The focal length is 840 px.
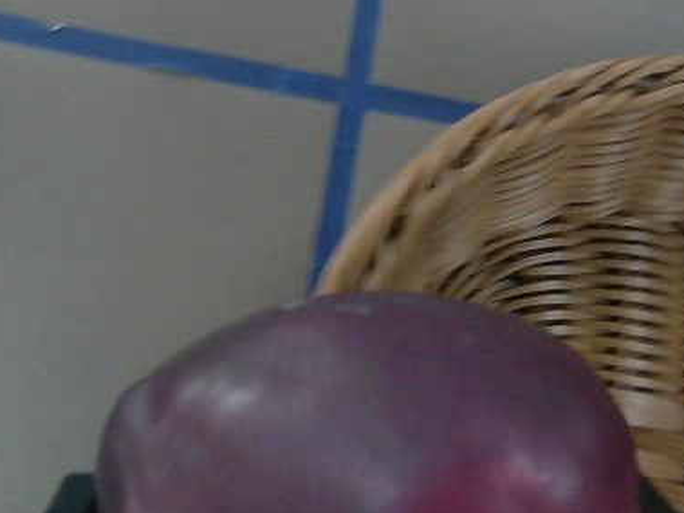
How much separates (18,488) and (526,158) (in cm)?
19.2

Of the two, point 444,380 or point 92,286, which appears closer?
point 444,380

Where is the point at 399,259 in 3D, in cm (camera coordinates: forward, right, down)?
(22.7, 1.5, 0.1)

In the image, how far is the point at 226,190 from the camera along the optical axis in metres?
0.288

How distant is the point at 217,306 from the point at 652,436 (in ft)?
0.501

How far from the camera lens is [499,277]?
29.0 cm

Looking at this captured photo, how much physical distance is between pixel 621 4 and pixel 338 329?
21.5cm

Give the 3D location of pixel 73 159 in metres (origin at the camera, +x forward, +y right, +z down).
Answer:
(0.280, -0.092, -0.033)

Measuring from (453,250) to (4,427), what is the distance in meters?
0.157

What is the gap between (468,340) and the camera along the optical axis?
158 mm

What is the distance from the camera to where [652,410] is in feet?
0.968

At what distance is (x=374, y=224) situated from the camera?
225 mm

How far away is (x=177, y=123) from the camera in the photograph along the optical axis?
28.6 centimetres

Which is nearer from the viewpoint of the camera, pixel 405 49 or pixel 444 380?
pixel 444 380

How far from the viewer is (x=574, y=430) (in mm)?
152

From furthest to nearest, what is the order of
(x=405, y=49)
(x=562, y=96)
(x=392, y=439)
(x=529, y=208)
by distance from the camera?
(x=405, y=49)
(x=529, y=208)
(x=562, y=96)
(x=392, y=439)

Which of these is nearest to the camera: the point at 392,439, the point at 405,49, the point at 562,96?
the point at 392,439

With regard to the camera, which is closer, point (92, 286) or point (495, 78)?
point (92, 286)

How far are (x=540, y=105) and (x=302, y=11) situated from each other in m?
0.100

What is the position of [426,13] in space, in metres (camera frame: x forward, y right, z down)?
(0.302, 0.031, -0.088)

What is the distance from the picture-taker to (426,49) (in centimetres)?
30.1

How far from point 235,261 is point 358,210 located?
4.6 centimetres

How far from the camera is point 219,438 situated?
15.2cm
